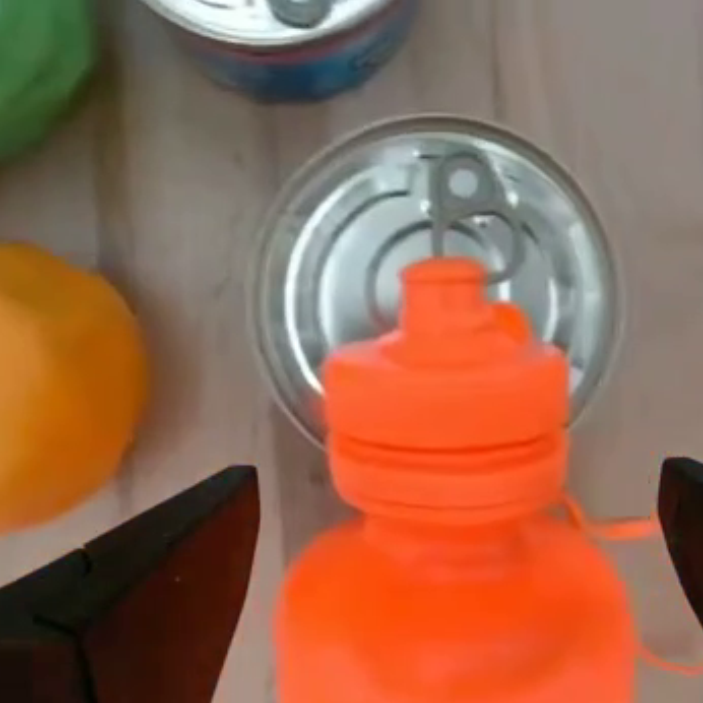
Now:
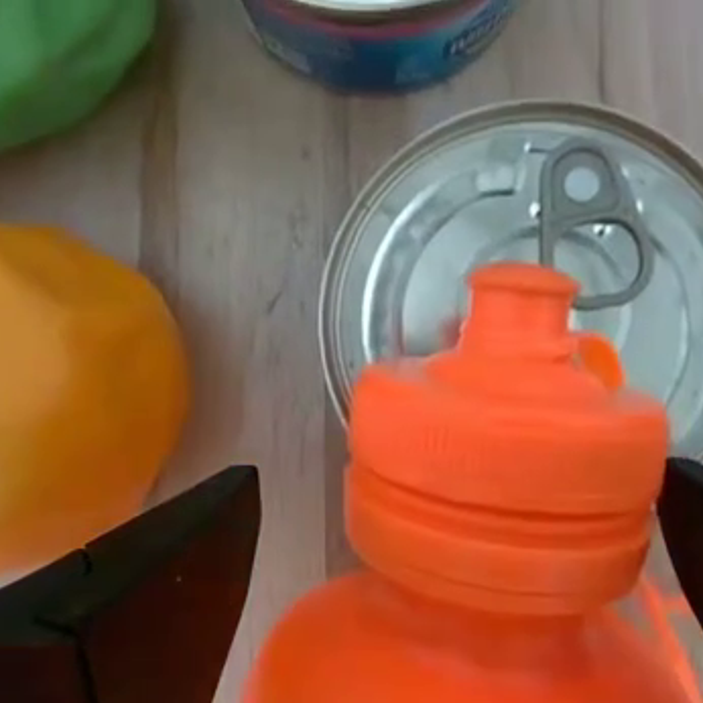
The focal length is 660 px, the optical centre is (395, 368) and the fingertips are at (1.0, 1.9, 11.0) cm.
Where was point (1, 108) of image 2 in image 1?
out of view
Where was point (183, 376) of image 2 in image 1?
[144, 360]
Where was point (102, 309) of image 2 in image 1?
[70, 312]
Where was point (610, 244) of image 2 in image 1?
[490, 231]
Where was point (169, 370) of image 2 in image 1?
[130, 357]
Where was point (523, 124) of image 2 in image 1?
[414, 134]
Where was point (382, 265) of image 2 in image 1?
[301, 259]
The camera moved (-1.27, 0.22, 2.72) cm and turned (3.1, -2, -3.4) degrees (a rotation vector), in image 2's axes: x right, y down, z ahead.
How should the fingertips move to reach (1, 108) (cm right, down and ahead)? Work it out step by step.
In image 1: out of view, so can't triangulate
Depth by eye: about 12.9 cm
Right of the camera = (x - centre x) * depth / focal length = (1 - 395) * 12.9 / 660 = -7.7 cm
Down from the camera = (y - centre y) * depth / focal length = (108 - 368) * 12.9 / 660 = -5.1 cm
Offset = (right, down, depth) - fingertips = (-7.7, -5.1, 12.9) - (1.0, 1.9, 11.0) = (-8.7, -7.0, 1.9) cm
Would the fingertips close on that exact spot? no
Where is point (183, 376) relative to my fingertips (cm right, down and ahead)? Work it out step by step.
In image 1: (144, 360)
Lens distortion: small, but the shift is too small to rely on once the turn is undone
Depth by eye: about 14.0 cm
Right of the camera = (x - centre x) * depth / focal length = (183 - 395) * 14.0 / 660 = -4.5 cm
Down from the camera = (y - centre y) * depth / focal length = (376 - 368) * 14.0 / 660 = 0.2 cm
Offset = (right, down, depth) - fingertips = (-4.5, 0.2, 14.0) - (1.0, 1.9, 11.0) = (-5.5, -1.7, 3.0) cm
Would the fingertips close on that exact spot? no
